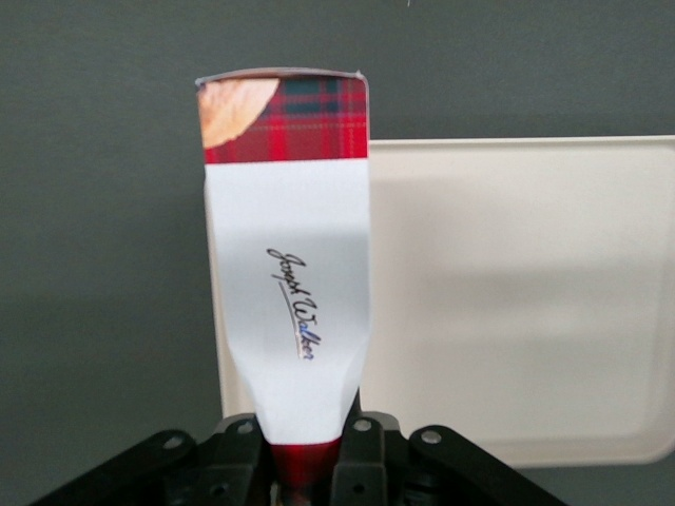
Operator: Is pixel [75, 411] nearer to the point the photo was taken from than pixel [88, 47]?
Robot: no
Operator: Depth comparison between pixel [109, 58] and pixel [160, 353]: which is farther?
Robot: pixel [160, 353]
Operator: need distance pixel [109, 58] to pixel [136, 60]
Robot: 1.9 cm
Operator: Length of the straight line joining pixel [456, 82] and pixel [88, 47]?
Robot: 27.2 cm
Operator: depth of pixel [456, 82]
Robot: 31.2 cm
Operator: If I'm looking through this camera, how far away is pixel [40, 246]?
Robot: 32.2 cm
